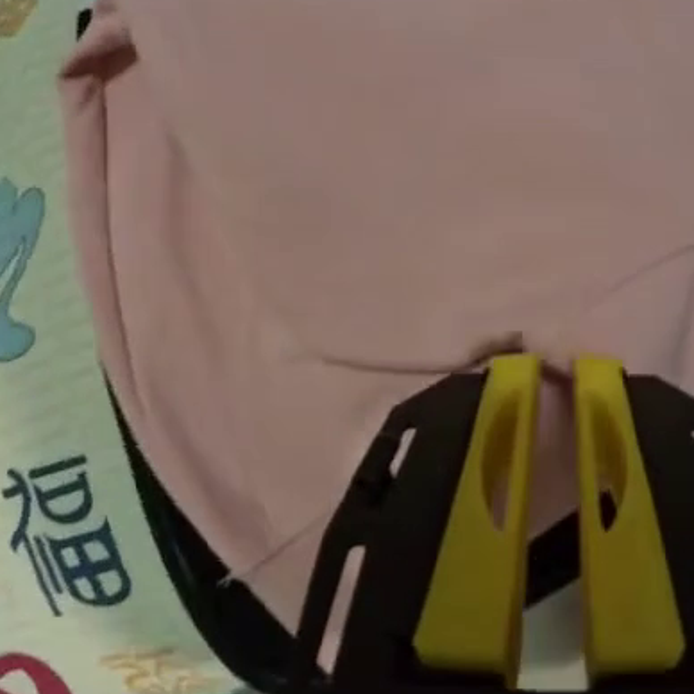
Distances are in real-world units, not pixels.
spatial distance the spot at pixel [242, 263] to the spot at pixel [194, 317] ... 0.042m
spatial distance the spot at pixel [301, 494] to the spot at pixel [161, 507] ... 0.101m
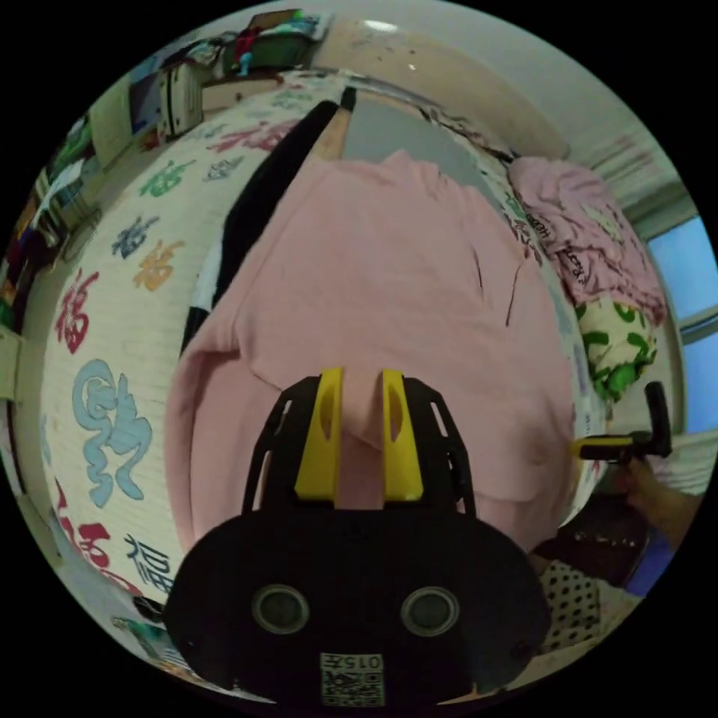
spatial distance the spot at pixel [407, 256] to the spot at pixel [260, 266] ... 0.202m
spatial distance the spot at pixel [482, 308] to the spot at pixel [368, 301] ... 0.203m
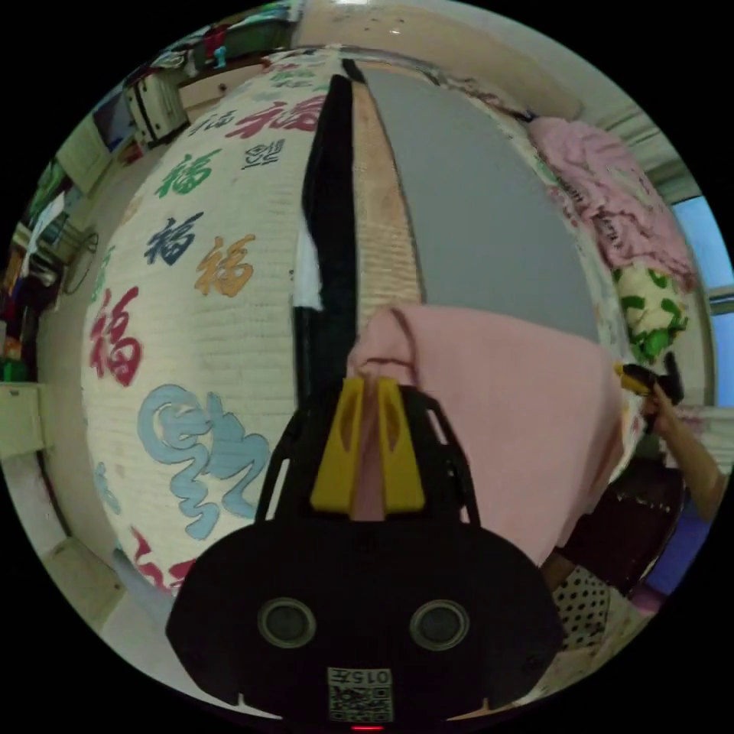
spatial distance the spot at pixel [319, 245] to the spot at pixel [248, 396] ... 0.183m
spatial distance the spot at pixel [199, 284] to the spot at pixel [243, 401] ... 0.148m
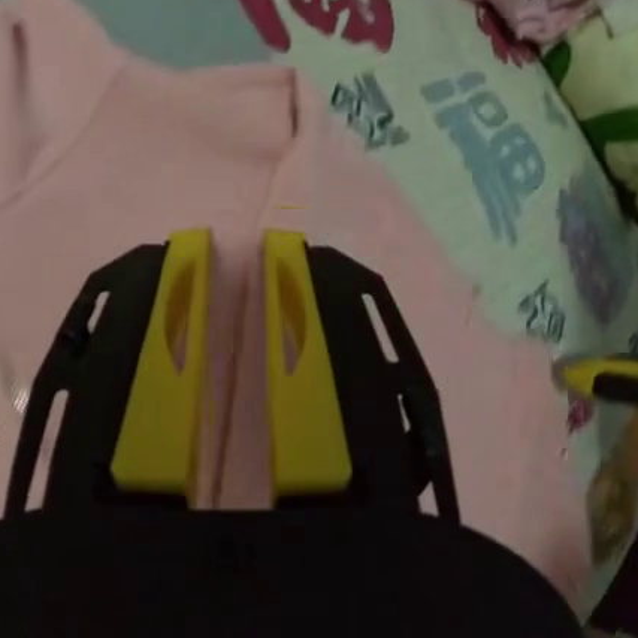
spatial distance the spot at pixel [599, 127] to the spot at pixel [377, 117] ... 0.449m
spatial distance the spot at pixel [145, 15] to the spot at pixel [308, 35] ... 0.159m
